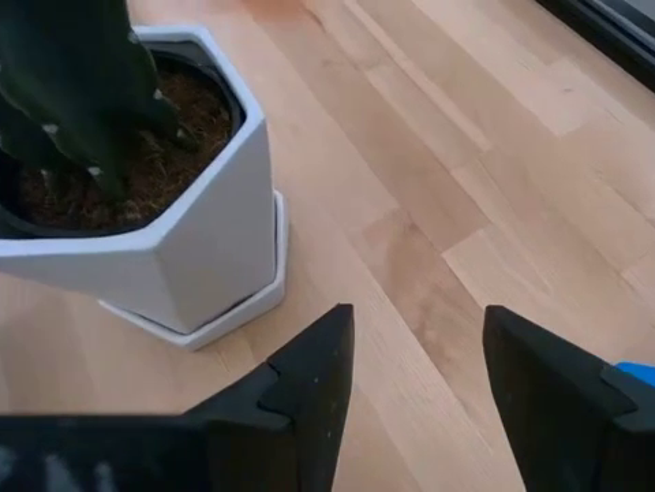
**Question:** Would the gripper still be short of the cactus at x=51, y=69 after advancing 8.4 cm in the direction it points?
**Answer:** No.

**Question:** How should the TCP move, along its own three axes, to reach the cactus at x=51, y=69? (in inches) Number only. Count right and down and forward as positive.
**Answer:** (-4.6, -2.3, 2.1)

